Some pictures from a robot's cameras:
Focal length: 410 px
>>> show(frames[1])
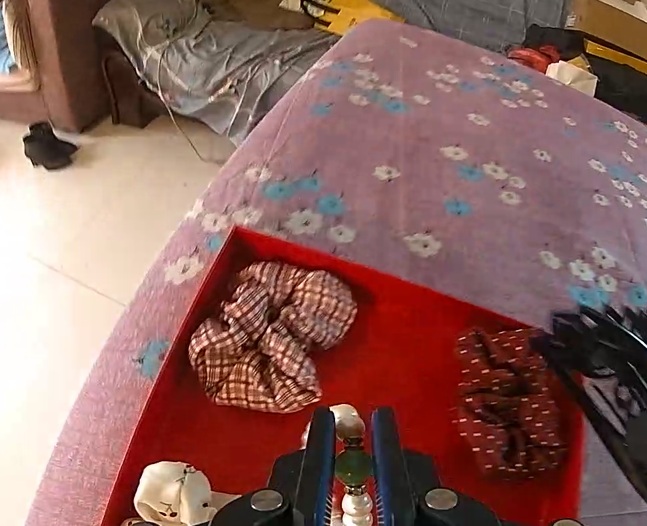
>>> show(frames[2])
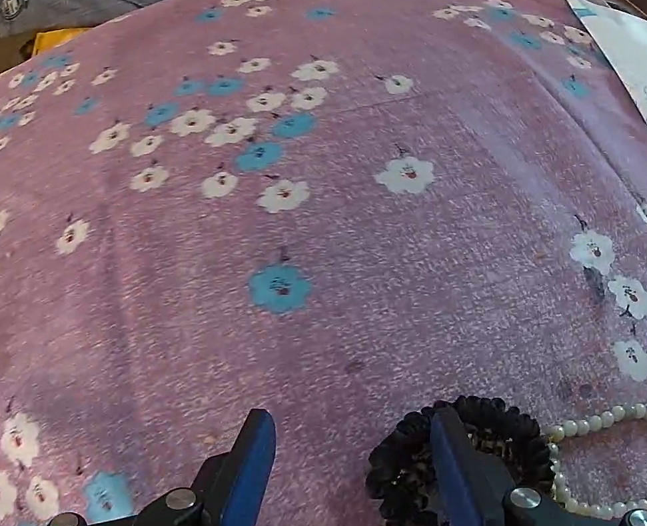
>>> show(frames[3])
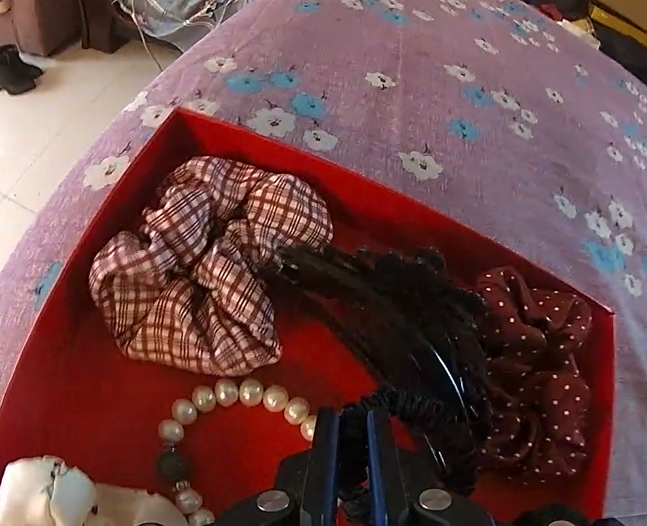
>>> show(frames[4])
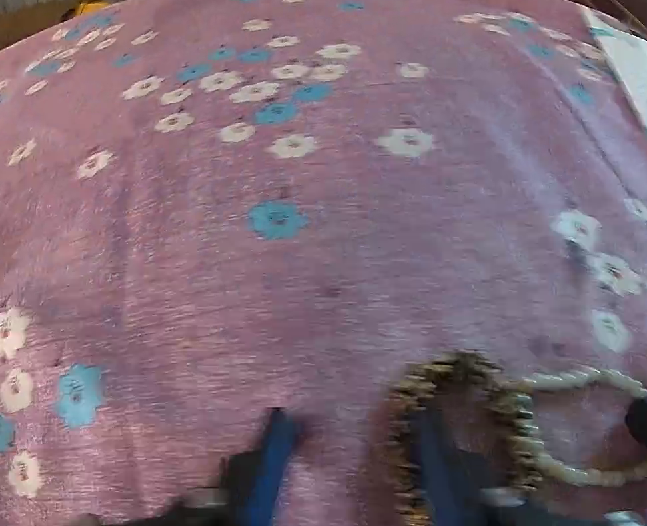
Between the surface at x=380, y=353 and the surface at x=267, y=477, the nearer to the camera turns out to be the surface at x=267, y=477.
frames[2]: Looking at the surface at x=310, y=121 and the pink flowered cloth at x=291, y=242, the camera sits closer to the pink flowered cloth at x=291, y=242.
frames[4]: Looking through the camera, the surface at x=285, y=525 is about 10 centimeters away.
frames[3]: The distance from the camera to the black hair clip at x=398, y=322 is 13 centimeters.
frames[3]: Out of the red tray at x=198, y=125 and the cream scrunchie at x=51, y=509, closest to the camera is the cream scrunchie.
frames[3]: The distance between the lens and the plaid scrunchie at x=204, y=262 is 14 centimeters.
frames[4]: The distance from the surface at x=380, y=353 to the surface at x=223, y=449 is 6 centimeters.
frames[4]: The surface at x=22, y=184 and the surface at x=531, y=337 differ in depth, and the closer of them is the surface at x=531, y=337.
